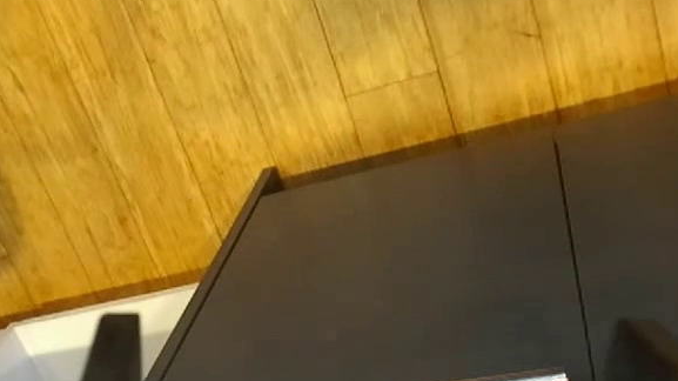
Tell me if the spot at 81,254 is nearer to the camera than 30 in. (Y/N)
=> N
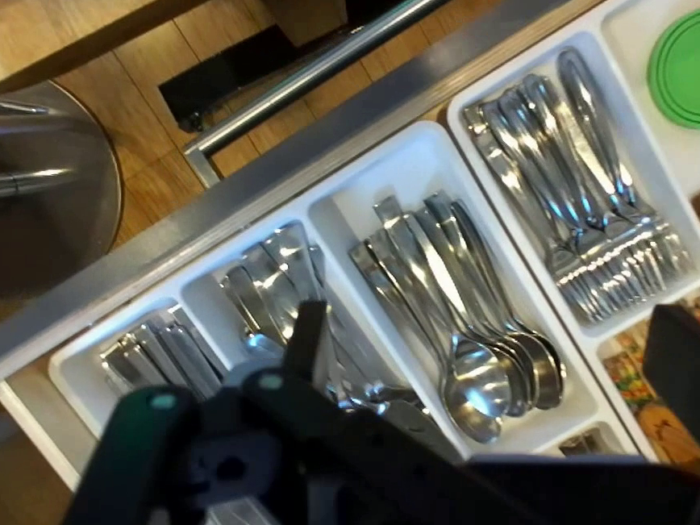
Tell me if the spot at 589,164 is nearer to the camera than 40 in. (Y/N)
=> Y
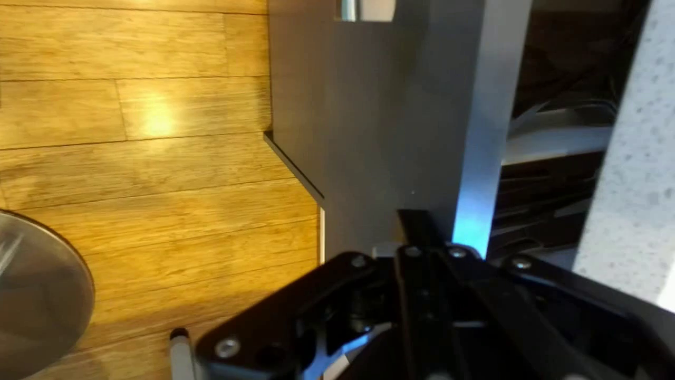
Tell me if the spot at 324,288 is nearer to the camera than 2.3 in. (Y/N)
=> N
